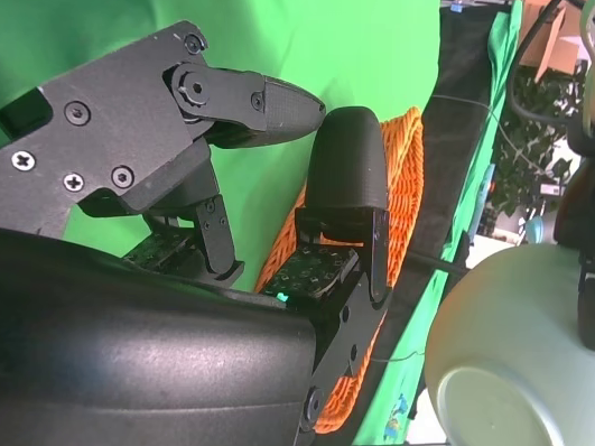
**Question:** distance from camera to the spot at (481, 398), in cm? Roughly is fine.
**Answer:** 27 cm

**Question:** distance from camera to the spot at (365, 11), in cm? Roughly is fine.
**Answer:** 44 cm

**Question:** distance from camera to the spot at (487, 49), in cm? Roughly is fine.
**Answer:** 110 cm

**Question:** distance from camera to the spot at (284, 215), in cm? Roughly is fine.
**Answer:** 39 cm

**Question:** distance from camera to the spot at (366, 439), in cm? Roughly is fine.
**Answer:** 83 cm

**Question:** distance from camera to the spot at (459, 59), in cm? Roughly is fine.
**Answer:** 111 cm

**Question:** What depth would a depth sensor at the camera report for the spot at (307, 43), in cm? Roughly is fine.
**Answer:** 35 cm

